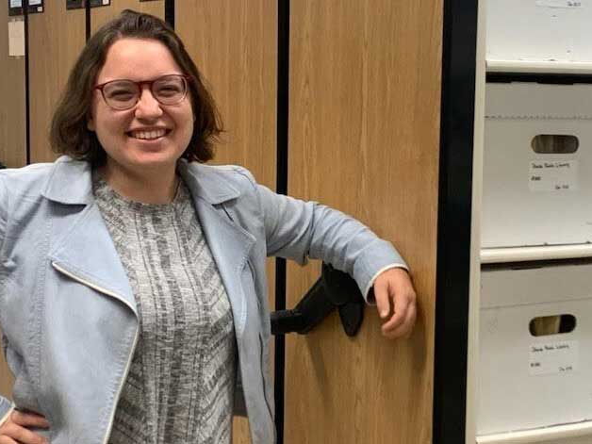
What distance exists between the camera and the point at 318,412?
220 cm

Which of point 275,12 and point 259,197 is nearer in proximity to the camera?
point 259,197

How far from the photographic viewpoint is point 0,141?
372 cm

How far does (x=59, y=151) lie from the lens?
67.7 inches

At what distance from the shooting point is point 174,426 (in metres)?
1.63

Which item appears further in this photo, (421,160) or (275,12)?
(275,12)

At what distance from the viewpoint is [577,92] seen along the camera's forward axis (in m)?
1.90

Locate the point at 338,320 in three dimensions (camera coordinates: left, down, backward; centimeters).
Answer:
(-9, 20, -211)

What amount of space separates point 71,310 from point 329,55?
0.78m

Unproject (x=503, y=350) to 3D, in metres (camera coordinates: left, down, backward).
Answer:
(-0.39, 0.24, -1.90)

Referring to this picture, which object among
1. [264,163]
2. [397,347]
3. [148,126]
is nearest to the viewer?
[148,126]

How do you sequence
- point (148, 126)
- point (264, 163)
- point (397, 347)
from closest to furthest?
point (148, 126), point (397, 347), point (264, 163)

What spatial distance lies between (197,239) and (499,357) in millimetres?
618

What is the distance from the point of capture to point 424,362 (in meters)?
1.84

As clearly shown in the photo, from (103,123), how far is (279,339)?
2.92ft

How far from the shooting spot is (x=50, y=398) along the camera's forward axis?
1607mm

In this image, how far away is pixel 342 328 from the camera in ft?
6.89

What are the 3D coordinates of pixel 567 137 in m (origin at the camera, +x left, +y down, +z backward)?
(-0.52, -0.16, -1.94)

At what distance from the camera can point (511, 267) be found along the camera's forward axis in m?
1.95

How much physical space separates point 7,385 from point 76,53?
1225 mm

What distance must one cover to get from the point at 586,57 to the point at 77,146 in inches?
37.1

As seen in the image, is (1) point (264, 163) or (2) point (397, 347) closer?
(2) point (397, 347)

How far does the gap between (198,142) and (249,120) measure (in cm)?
58
